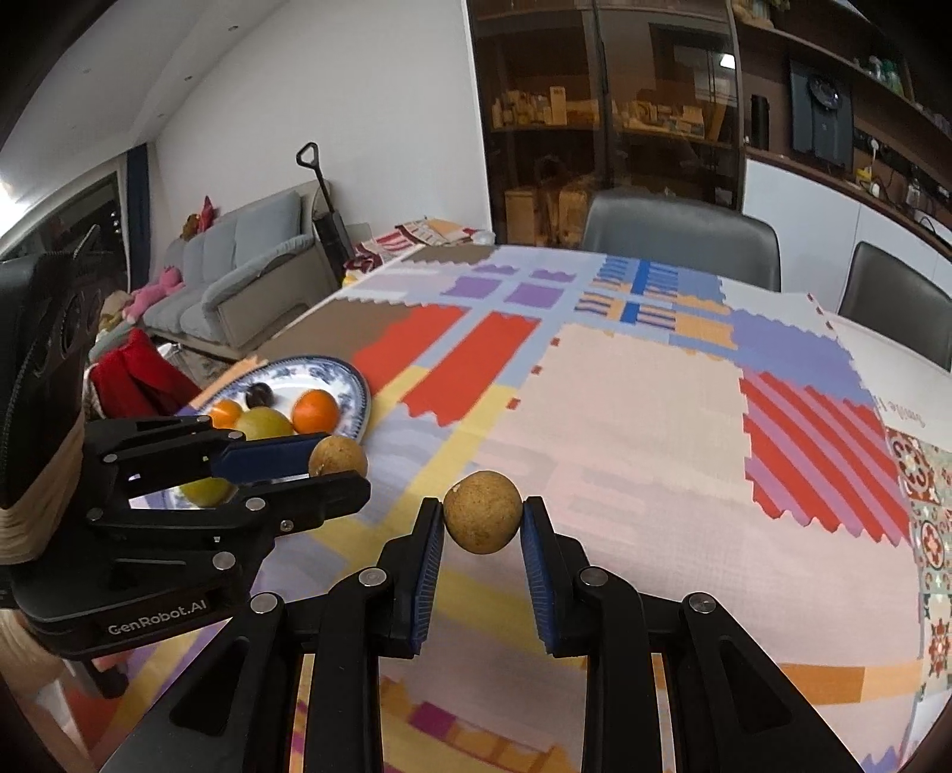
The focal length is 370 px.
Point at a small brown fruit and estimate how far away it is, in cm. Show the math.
Location: (484, 505)
Opposite edges: (450, 534), (518, 491)
Size in the image = √((518 - 450)² + (534 - 491)²) = 80 px
Real size ≈ 2.5 cm
Distance from the camera = focal length × real size / size in the image = 370 × 2.5 / 80 = 11.6 cm
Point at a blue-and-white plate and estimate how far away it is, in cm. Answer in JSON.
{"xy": [289, 377], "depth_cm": 33.5}
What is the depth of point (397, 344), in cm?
37.4
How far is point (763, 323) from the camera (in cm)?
35.4
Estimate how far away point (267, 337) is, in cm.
176.6
